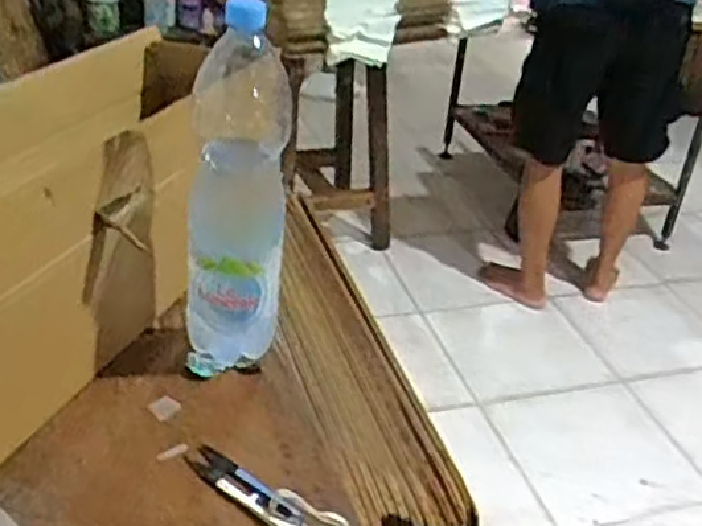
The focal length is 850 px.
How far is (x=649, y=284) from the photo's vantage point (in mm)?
2606

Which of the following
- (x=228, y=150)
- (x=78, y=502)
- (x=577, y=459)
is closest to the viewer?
(x=78, y=502)

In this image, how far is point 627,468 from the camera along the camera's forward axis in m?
1.93

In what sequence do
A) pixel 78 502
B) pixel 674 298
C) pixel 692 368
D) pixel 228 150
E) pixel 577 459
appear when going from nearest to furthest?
pixel 78 502, pixel 228 150, pixel 577 459, pixel 692 368, pixel 674 298

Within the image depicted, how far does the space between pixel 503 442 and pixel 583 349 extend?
458mm

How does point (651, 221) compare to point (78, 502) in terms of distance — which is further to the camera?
point (651, 221)

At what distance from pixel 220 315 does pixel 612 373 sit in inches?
63.88

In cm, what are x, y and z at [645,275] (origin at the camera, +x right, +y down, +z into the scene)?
(92.2, 3.9, 264.2)

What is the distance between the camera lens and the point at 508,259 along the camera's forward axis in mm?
2637

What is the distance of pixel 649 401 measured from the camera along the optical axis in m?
2.17

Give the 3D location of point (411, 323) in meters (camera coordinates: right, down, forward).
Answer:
(0.164, 0.162, 2.299)

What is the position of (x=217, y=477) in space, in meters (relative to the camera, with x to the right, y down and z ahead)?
(-0.109, 0.176, 0.705)

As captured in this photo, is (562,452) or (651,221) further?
(651,221)

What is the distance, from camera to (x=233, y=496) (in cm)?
68.7

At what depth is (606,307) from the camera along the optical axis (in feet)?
8.22

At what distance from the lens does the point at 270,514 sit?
0.67m

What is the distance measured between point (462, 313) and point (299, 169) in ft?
2.24

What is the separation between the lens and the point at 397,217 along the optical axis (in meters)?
2.74

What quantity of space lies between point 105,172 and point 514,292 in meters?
2.00

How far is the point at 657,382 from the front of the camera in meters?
2.21

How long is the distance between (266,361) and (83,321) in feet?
0.58

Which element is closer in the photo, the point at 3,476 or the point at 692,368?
the point at 3,476

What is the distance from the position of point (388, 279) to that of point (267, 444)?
5.984 ft
